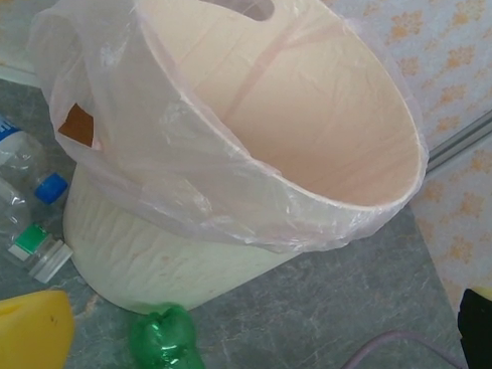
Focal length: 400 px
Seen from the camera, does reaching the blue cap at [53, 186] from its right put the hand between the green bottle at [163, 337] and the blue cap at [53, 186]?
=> yes
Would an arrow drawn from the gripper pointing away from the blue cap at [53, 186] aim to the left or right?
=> right
